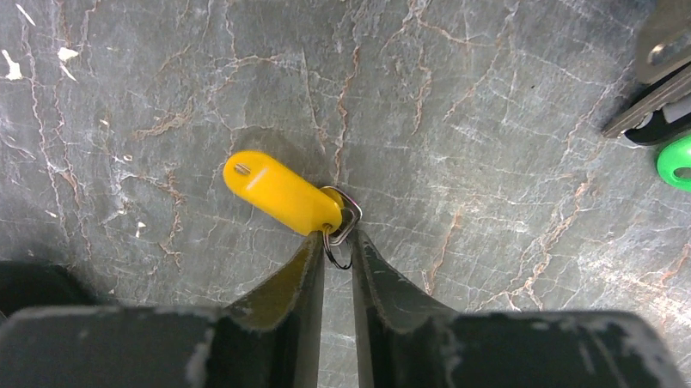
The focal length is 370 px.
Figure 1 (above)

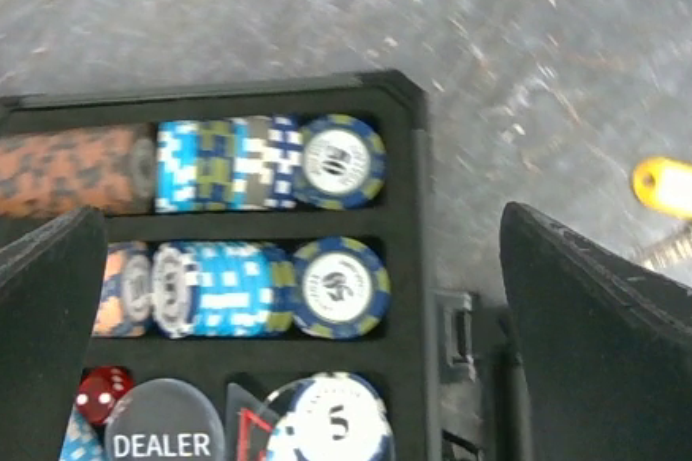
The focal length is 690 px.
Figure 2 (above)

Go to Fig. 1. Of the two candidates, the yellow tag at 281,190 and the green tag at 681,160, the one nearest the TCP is the yellow tag.
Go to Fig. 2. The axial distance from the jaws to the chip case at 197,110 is twelve centimetres.
